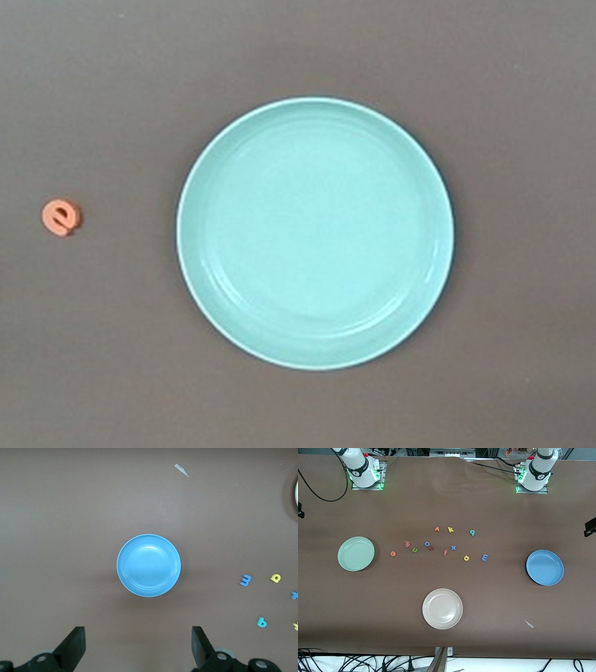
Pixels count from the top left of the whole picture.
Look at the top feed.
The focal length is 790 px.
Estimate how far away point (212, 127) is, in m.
0.577
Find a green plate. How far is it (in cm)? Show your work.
Position in the image: (316, 235)
Opposite edges: (175, 234), (454, 234)
Span in the image = 454 - 175 = 279 px
Physical span ≈ 20.0 cm
Depth = focal length · physical span / span in the image = 790 · 20.0 / 279 = 56.6 cm
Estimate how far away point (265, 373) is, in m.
0.613
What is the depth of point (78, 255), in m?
0.601
